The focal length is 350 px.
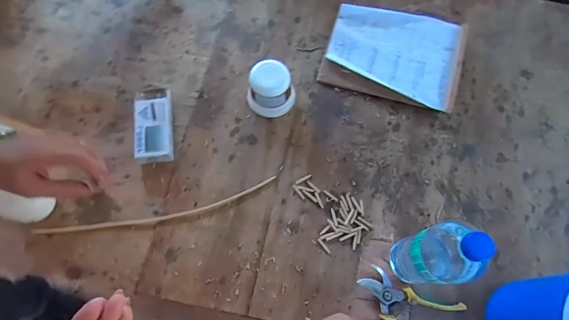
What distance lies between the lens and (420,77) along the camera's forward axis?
0.727 meters

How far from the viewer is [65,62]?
0.749 metres

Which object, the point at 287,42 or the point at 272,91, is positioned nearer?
the point at 272,91

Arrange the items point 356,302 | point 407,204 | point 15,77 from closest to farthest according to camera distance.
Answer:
point 356,302 < point 407,204 < point 15,77

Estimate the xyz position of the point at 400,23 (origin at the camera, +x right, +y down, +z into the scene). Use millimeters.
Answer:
(260, -302, 793)

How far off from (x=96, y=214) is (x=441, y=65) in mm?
740

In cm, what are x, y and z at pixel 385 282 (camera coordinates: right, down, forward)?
(17.8, 21.6, 59.8)

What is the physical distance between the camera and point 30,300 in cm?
115.9

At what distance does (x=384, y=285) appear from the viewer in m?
0.596

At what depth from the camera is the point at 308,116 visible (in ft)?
2.366

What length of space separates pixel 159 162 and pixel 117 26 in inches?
13.61

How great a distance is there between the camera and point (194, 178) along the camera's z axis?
681mm

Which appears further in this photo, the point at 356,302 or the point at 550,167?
the point at 550,167

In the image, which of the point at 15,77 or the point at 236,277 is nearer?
the point at 236,277

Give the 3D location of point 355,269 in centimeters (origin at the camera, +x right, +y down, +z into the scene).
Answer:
(12.9, 19.9, 62.2)

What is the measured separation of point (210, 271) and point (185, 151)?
239 millimetres

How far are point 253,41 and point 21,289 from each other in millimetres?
1086

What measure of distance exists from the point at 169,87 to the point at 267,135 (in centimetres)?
22.9

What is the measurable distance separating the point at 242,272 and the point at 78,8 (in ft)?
2.235

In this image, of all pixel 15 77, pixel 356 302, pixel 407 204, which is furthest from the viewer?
pixel 15 77

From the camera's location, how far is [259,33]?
791 millimetres

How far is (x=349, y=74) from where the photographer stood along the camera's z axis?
74.7 centimetres

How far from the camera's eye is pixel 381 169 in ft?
2.234
